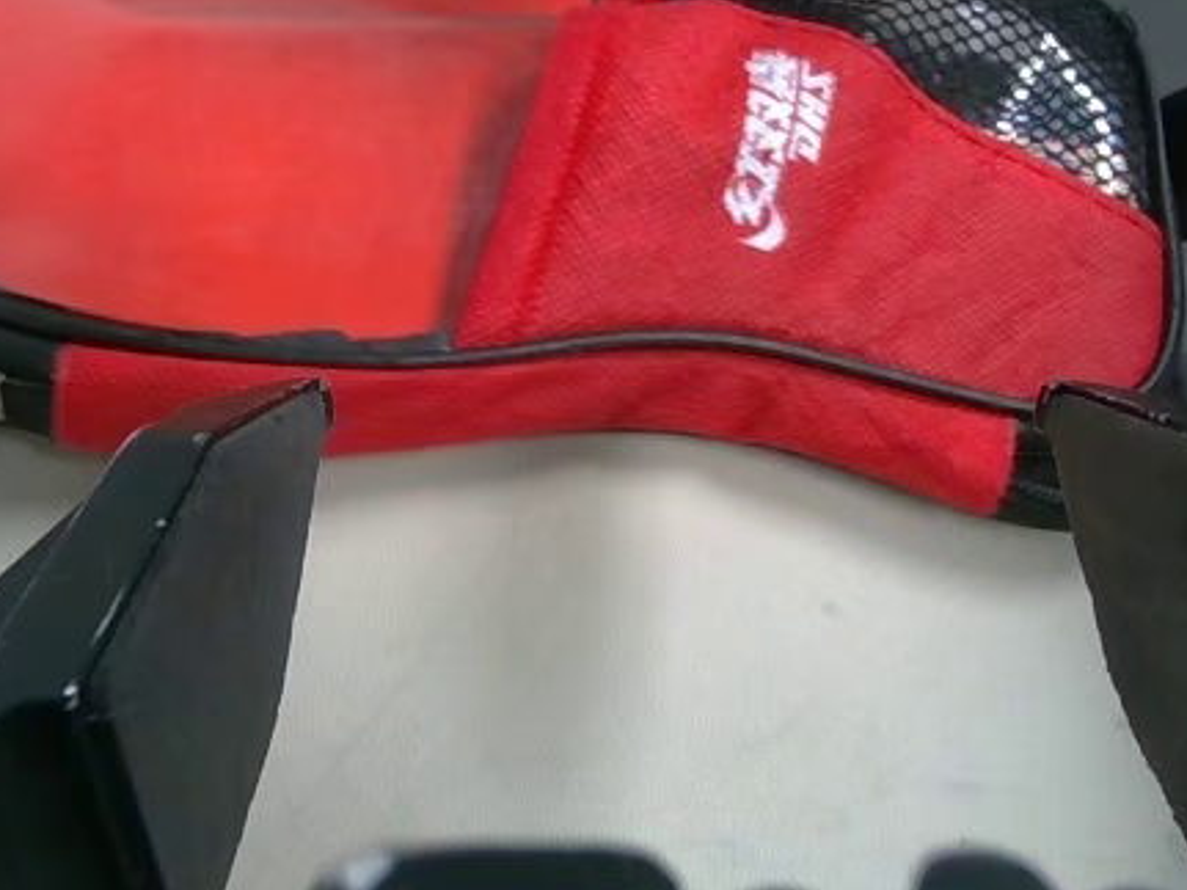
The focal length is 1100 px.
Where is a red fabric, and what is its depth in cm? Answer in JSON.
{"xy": [921, 445], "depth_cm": 18.0}
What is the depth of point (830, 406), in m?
0.180
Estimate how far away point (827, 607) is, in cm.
17.4
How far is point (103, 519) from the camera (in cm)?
6.9
